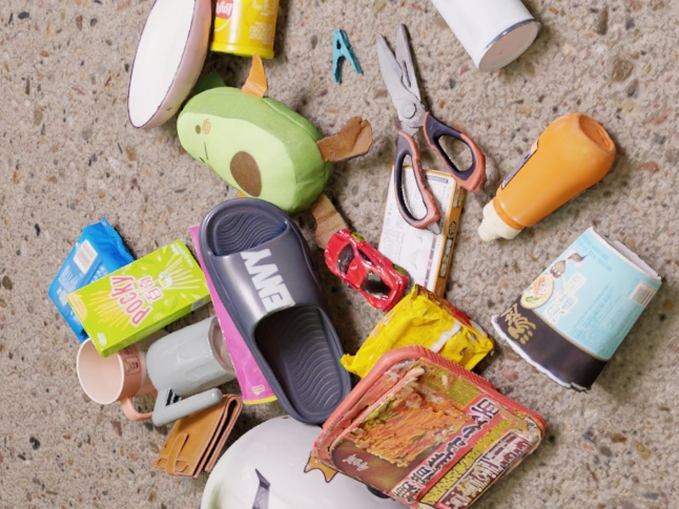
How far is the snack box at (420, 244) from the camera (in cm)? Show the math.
Opposite edges: (432, 170), (412, 283)
Real size ≈ 11.9 cm
Apparent size = √((432 - 412)² + (283 - 170)²) = 115 px
Focal length ≈ 960 px
Depth = focal length × real size / apparent size = 960 × 11.9 / 115 = 99.3 cm
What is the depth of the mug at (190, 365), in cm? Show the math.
Opposite edges: (213, 316), (154, 425)
Real size ≈ 14.6 cm
Apparent size = √((213 - 154)² + (425 - 316)²) = 124 px
Depth = focal length × real size / apparent size = 960 × 14.6 / 124 = 113.0 cm
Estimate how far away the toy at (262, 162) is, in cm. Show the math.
Opposite edges: (177, 116), (346, 225)
Real size ≈ 21.9 cm
Apparent size = √((346 - 177)² + (225 - 116)²) = 201 px
Depth = focal length × real size / apparent size = 960 × 21.9 / 201 = 104.6 cm
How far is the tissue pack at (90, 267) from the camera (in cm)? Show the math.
Opposite edges: (116, 231), (64, 319)
Real size ≈ 13.5 cm
Apparent size = √((116 - 64)² + (319 - 231)²) = 102 px
Depth = focal length × real size / apparent size = 960 × 13.5 / 102 = 127.1 cm
